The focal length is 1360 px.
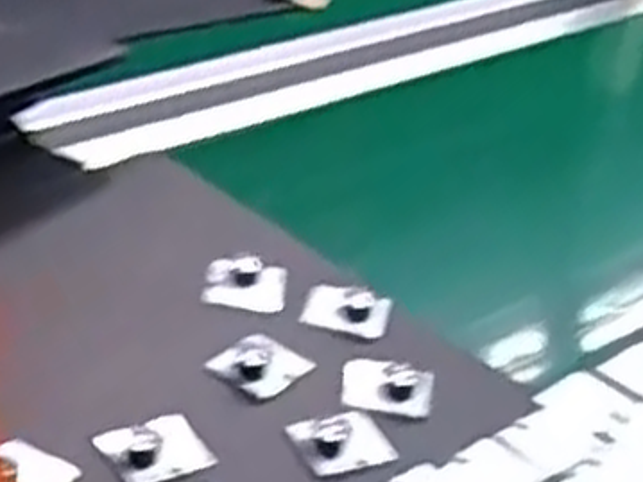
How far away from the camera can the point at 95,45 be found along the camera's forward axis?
38.57 inches

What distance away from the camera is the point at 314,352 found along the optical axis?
0.836 meters

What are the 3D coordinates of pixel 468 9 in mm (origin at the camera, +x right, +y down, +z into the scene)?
(163, -255, 1519)

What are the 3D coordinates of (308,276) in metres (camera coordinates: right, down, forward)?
(-0.008, 0.024, 0.889)

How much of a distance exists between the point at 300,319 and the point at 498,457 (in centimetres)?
16.9

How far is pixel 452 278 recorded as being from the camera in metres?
1.764

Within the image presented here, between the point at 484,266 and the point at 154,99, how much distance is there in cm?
51.8

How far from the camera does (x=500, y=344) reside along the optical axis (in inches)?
70.17

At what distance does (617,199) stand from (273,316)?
848mm

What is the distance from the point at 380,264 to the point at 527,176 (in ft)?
0.789

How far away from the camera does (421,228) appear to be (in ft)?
5.722

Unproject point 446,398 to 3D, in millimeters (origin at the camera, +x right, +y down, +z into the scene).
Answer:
(75, 94, 806)

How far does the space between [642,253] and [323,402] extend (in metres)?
0.925

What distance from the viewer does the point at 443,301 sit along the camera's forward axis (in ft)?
5.868

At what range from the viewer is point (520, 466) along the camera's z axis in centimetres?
75.8

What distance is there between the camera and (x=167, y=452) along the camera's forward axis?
736 mm

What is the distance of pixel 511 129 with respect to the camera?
163.1cm
